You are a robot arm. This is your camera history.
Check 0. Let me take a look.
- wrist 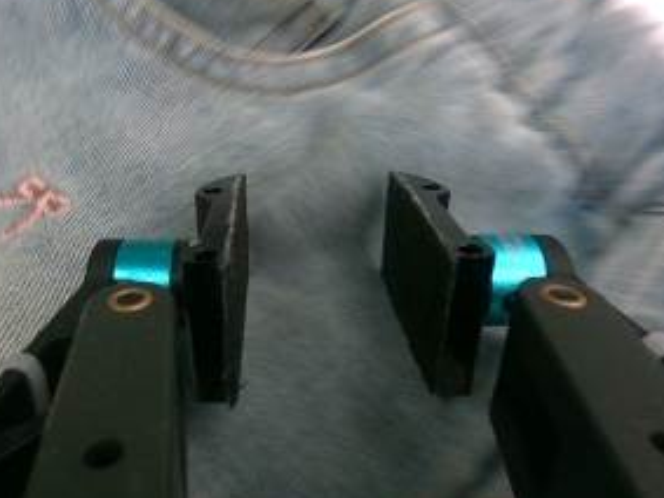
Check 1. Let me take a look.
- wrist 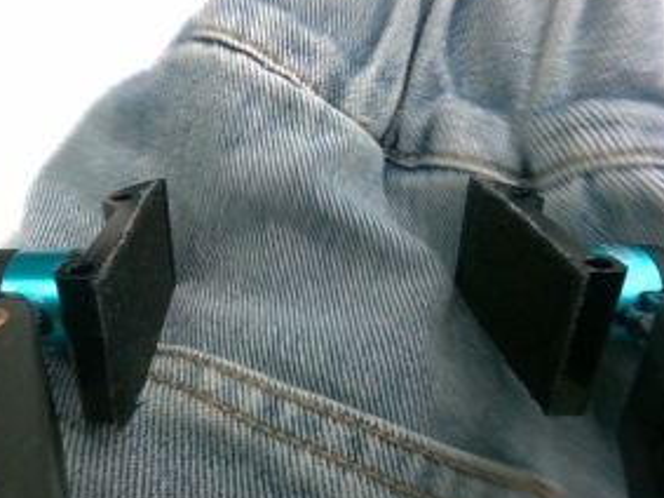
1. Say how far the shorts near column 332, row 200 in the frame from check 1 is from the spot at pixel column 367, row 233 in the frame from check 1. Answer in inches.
0.4 inches
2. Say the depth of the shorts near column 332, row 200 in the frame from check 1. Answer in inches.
3.8 inches
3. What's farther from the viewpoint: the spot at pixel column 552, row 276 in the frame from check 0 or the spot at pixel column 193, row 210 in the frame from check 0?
The spot at pixel column 193, row 210 in the frame from check 0
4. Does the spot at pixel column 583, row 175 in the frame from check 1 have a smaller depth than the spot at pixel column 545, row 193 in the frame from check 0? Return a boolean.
True
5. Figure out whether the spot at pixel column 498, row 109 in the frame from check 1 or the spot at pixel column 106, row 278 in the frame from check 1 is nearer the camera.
The spot at pixel column 106, row 278 in the frame from check 1
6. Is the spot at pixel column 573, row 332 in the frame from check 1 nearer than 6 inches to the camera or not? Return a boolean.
True
